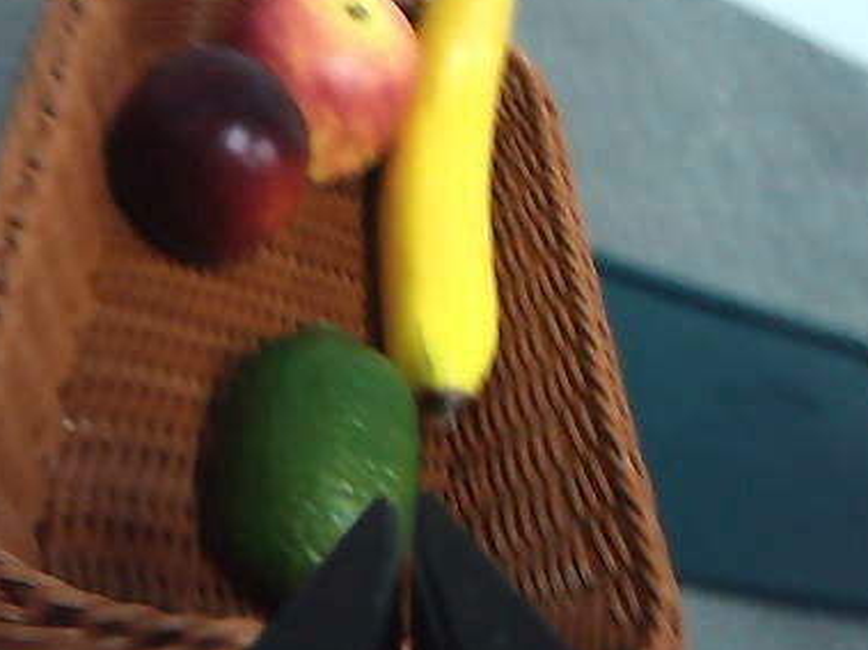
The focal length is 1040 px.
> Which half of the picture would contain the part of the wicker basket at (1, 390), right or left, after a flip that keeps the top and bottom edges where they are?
Right
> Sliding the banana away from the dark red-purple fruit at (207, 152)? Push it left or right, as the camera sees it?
Right
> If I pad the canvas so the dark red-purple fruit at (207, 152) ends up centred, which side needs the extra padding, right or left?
Left
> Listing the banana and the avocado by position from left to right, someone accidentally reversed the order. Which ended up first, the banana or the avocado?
The banana
